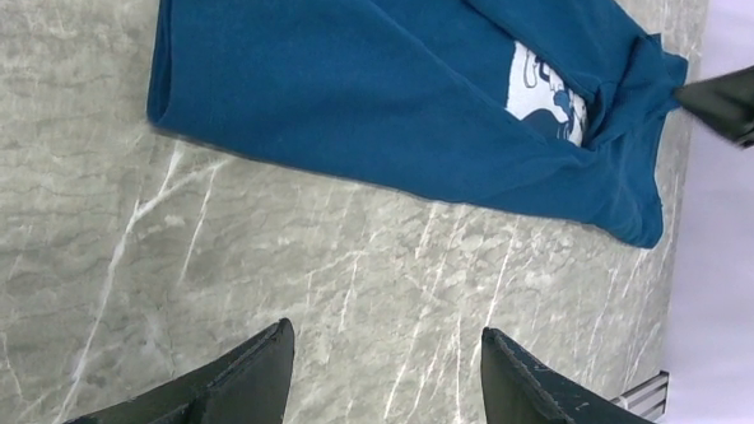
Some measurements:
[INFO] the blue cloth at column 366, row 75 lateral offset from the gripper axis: left: 1.9 cm
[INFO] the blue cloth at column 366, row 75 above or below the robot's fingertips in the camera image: above
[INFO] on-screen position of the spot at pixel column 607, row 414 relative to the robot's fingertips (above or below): below
